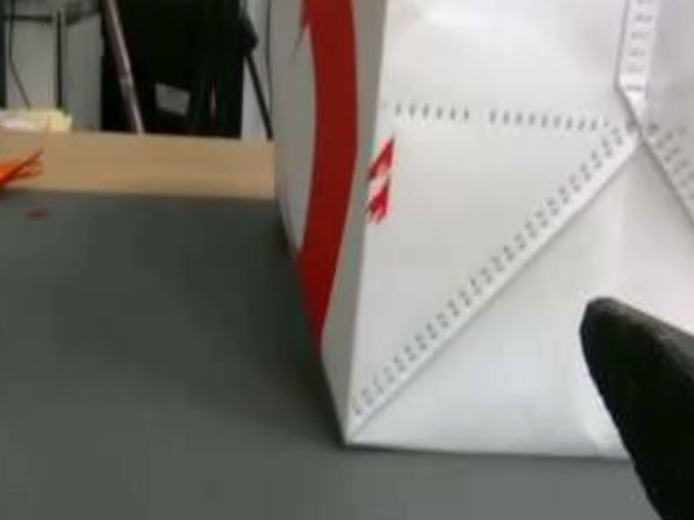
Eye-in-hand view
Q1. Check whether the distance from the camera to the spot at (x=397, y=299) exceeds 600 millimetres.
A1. no

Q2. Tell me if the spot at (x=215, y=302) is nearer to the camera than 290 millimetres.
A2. no

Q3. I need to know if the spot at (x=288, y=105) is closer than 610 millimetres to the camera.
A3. yes

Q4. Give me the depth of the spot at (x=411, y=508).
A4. 244 millimetres

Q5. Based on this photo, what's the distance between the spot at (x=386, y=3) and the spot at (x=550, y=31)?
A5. 56 millimetres

